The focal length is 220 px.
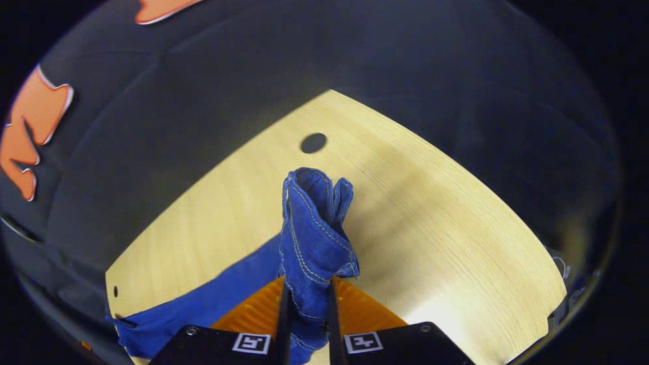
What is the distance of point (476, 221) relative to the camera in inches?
8.43

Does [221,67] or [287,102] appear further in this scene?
[287,102]

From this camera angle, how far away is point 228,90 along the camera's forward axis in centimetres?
33.7

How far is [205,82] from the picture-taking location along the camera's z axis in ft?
0.960

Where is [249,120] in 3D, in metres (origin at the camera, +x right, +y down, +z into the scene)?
(-0.165, -0.160, 0.430)

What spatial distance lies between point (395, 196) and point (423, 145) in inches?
4.67

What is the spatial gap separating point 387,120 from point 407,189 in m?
0.172

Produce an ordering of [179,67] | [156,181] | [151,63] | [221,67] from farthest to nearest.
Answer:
1. [156,181]
2. [221,67]
3. [179,67]
4. [151,63]

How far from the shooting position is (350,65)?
1.470ft

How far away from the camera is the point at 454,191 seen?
0.819ft

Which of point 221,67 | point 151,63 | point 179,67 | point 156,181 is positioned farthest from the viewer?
point 156,181

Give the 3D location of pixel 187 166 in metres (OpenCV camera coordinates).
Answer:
(-0.312, -0.047, 0.408)

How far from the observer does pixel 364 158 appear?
0.333 meters

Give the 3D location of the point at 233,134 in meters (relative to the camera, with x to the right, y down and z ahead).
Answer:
(-0.202, -0.127, 0.432)

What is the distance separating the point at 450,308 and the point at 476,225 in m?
0.118

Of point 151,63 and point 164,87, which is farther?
point 164,87

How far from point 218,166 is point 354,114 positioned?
34.3 cm

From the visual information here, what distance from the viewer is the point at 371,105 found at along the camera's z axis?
1.816ft

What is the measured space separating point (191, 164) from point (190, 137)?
3.34 inches

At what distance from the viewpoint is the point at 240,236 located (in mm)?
317

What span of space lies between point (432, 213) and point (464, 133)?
504mm

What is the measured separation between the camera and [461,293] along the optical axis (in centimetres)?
16.8
